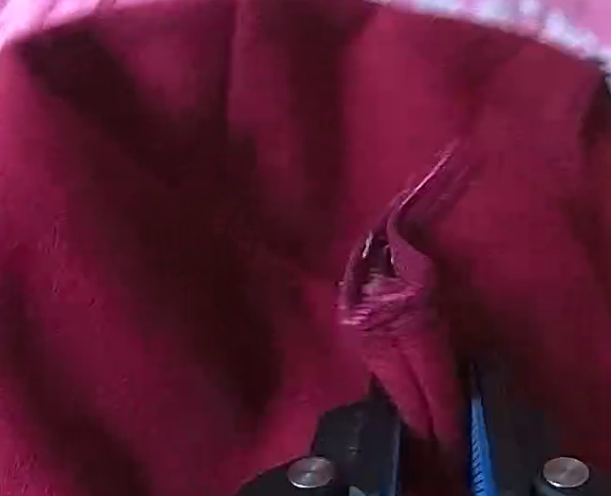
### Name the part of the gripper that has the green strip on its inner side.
The strip is blue, not green.

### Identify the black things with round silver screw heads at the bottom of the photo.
They are the jaws of a gripper.

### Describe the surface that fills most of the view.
Dark red fabric with soft folds

### Please report the distance between the lens and the spot at (135, 250). Report lengths in mm. Tell me briefly.
Maybe 114 millimetres.

